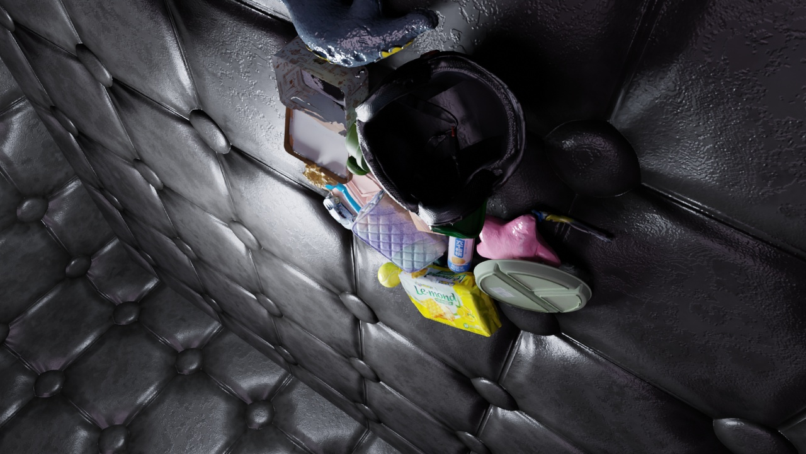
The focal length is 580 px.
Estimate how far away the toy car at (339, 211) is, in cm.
140.7
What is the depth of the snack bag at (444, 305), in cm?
133.8
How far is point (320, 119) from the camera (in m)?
1.118
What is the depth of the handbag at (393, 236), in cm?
127.0
